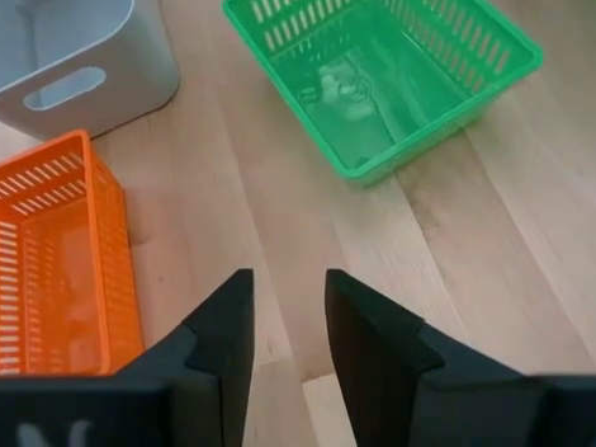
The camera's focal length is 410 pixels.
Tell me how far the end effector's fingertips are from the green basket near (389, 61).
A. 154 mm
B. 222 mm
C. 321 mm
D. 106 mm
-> B
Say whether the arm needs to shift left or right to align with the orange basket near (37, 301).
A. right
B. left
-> B
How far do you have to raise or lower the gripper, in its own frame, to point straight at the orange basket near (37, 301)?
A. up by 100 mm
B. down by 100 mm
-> B
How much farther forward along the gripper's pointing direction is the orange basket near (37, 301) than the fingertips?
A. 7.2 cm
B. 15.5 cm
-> B
